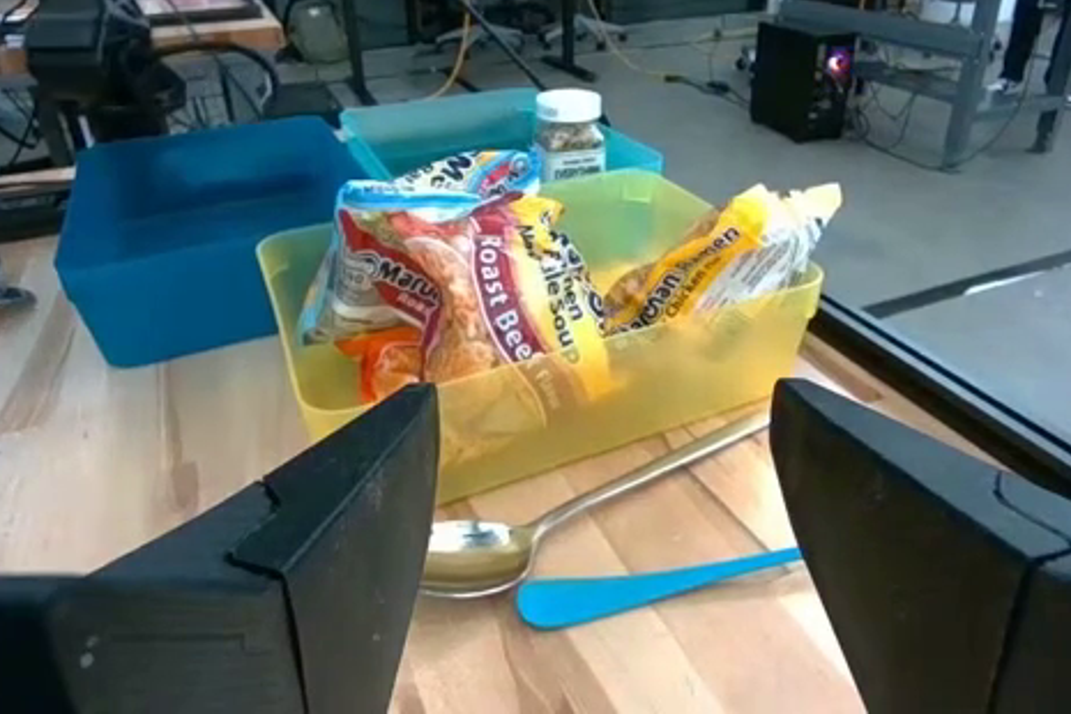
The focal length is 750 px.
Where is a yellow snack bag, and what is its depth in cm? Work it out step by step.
Location: (742, 256)
Edges: (710, 214), (737, 300)
Size in the image = √((737 − 710)² + (300 − 214)²) = 90 px
Real size ≈ 4.1 cm
Depth = focal length × real size / size in the image = 750 × 4.1 / 90 = 34.2 cm
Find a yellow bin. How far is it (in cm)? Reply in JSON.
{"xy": [701, 365], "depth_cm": 34.5}
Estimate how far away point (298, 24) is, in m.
4.127
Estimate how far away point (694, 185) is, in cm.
290.5
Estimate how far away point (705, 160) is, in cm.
313.8
